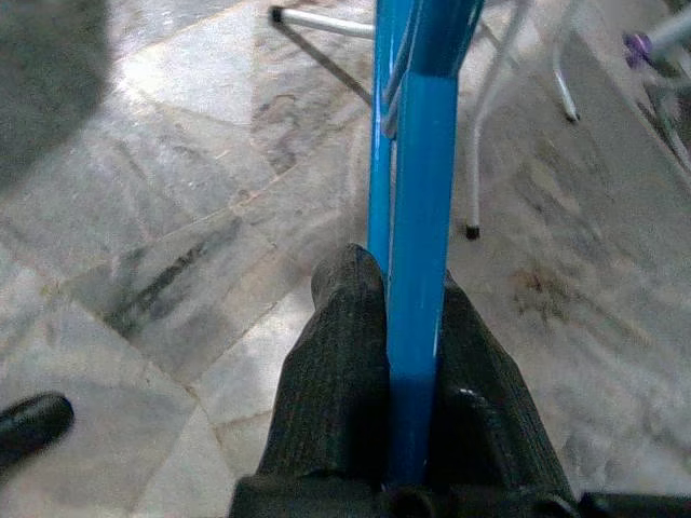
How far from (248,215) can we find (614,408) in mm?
883

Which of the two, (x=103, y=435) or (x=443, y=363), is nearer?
(x=443, y=363)

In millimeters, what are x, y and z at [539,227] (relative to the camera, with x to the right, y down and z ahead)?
(427, -61, 970)

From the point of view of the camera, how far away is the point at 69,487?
57.9 cm

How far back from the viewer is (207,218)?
709 mm

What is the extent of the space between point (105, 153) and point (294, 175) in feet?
0.971

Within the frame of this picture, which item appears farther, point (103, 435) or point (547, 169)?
point (547, 169)

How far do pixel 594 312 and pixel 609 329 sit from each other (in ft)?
0.189

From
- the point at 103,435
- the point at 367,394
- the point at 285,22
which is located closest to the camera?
the point at 367,394

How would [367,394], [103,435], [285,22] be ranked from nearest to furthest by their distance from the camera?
1. [367,394]
2. [103,435]
3. [285,22]

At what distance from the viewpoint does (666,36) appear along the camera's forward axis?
1.218m

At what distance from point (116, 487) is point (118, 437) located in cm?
6.3

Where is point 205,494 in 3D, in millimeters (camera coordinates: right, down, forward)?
(-202, 347, 635)

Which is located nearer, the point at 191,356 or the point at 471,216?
the point at 191,356

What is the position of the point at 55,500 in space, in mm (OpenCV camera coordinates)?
(-375, 318, 572)

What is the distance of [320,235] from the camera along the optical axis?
772 mm

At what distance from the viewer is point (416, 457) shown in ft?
0.202

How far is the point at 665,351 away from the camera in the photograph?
1.064m

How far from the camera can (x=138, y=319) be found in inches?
25.43

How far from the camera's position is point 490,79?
0.737 meters

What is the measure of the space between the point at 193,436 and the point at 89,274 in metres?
0.280

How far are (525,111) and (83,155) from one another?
90.7cm

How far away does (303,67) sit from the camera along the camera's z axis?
2.697 feet
